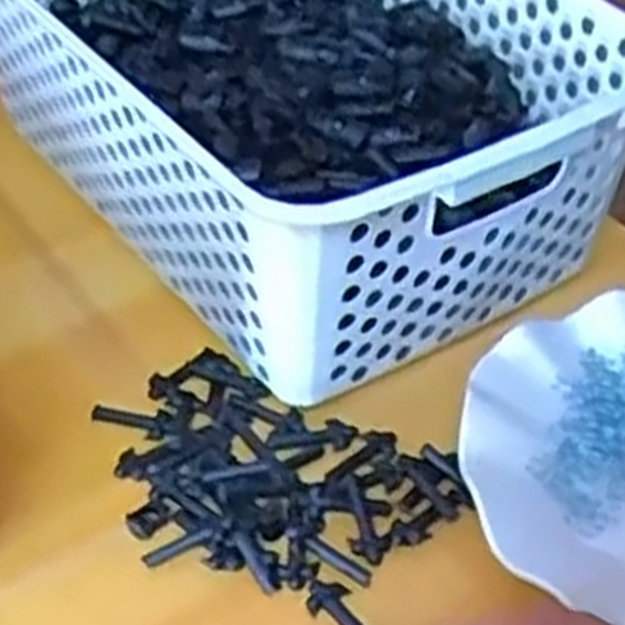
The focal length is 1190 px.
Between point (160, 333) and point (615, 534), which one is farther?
point (160, 333)

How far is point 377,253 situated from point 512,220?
7.3cm

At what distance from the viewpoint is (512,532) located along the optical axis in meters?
0.43

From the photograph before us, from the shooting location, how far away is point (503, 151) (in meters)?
0.44

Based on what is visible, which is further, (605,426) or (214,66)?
(214,66)

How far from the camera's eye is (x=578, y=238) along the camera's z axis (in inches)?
20.70

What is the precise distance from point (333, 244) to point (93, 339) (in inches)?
5.86

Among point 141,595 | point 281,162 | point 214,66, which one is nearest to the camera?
point 141,595

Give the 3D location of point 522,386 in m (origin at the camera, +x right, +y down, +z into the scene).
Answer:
(0.085, 0.030, 0.479)

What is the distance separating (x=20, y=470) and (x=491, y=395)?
0.614ft

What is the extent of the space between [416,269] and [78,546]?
0.16 meters

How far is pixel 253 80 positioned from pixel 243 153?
53 mm

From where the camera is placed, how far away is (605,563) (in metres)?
0.43

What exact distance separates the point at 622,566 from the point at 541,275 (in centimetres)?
15.1

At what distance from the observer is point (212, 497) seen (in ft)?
1.47

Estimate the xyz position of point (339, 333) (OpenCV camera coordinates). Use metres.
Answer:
(0.010, 0.008, 0.462)

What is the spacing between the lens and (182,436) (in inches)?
18.65

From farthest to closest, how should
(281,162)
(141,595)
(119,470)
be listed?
1. (281,162)
2. (119,470)
3. (141,595)

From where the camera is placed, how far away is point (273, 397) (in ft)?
1.61

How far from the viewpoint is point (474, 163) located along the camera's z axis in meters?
0.43

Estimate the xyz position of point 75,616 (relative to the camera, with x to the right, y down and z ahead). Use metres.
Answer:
(-0.084, 0.108, 0.418)

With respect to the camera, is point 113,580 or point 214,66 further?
point 214,66

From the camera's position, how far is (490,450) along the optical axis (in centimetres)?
45.1
